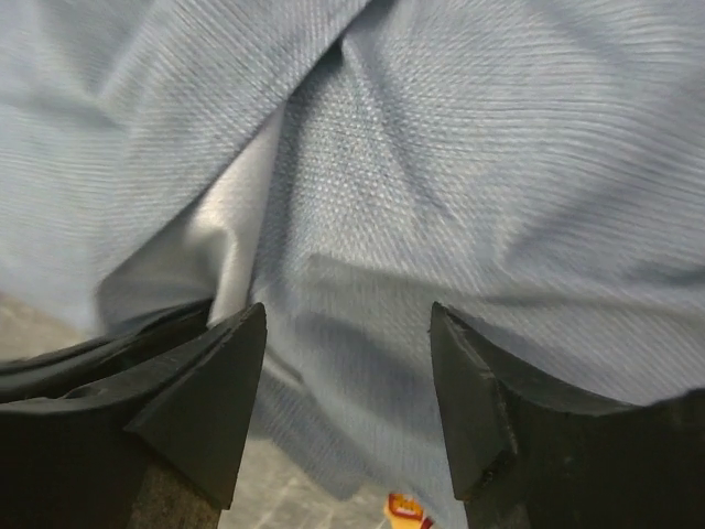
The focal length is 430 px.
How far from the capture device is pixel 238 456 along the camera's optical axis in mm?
122

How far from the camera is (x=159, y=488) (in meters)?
0.08

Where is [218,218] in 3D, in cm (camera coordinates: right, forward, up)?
(-5.3, 16.2, 1.6)

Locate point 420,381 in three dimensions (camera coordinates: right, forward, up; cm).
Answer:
(2.2, 16.1, -4.5)

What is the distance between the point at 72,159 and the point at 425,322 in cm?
19.0

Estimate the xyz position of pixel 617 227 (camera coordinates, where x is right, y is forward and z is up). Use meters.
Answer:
(0.072, 0.121, 0.010)

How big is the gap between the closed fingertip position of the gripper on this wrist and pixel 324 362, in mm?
34

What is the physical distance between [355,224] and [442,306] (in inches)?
1.59

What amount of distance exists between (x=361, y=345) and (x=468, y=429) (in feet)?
0.24

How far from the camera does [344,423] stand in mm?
183

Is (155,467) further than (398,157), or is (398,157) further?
(398,157)

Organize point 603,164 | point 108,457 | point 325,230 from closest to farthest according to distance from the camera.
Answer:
point 108,457 → point 603,164 → point 325,230

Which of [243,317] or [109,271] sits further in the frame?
[109,271]

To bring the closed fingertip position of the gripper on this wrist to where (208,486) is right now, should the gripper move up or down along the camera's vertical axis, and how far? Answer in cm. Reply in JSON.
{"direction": "down", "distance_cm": 3.3}

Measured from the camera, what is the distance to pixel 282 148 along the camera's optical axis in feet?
0.54

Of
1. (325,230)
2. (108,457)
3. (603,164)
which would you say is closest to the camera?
(108,457)

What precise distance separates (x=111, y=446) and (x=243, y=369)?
64 mm

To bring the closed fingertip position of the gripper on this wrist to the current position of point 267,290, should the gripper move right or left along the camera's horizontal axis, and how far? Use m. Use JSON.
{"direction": "left", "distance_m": 0.033}

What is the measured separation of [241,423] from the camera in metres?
0.12

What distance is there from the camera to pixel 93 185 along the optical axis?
0.20 m

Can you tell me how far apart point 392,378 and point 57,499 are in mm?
124

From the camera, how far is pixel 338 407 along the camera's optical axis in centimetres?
17.9

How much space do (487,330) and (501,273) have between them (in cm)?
2.1

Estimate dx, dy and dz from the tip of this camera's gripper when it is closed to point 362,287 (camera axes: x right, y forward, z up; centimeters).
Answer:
(0.6, 0.5, 1.0)

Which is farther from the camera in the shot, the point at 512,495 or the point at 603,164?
the point at 603,164

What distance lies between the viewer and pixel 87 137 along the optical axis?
0.684 feet

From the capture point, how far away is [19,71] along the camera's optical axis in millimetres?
225
